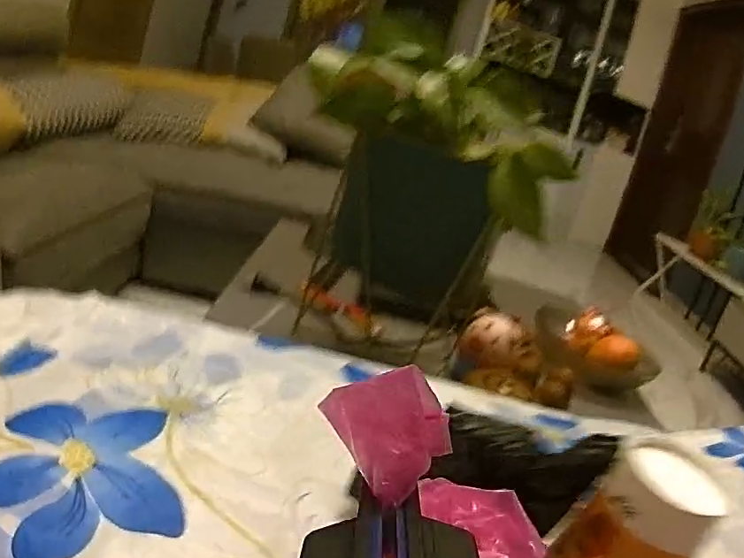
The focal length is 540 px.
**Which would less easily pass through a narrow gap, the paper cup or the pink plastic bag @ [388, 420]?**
the paper cup

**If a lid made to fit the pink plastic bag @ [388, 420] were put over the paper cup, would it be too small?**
yes

